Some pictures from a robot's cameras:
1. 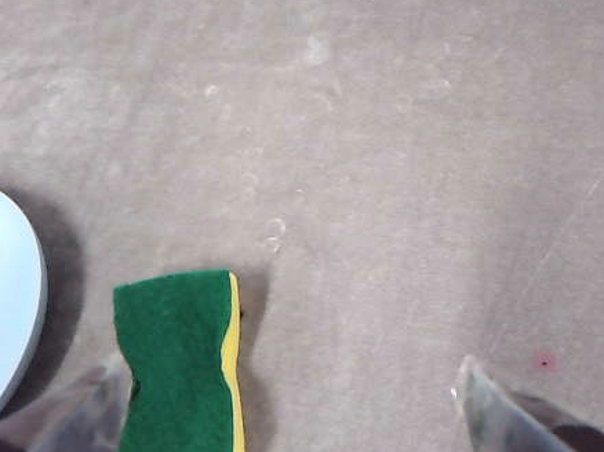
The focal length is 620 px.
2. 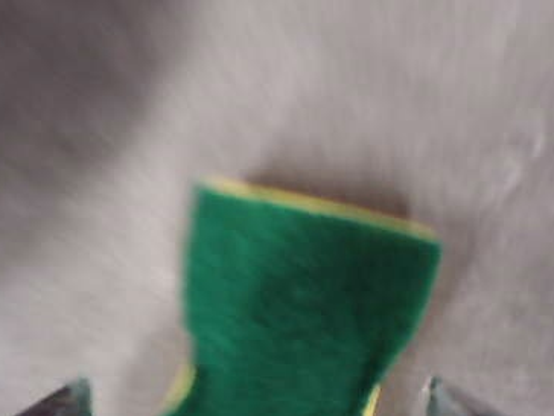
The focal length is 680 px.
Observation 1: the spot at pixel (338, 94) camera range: 40.1cm
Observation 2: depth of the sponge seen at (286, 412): 17.3cm
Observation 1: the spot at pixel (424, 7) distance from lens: 41.7cm
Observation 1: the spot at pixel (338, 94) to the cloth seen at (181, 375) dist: 20.4cm
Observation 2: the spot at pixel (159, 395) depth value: 21.2cm
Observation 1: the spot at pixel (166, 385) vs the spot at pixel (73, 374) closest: the spot at pixel (166, 385)
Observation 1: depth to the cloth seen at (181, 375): 30.0cm
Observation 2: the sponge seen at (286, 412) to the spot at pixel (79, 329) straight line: 8.1cm
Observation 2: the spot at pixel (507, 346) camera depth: 20.1cm
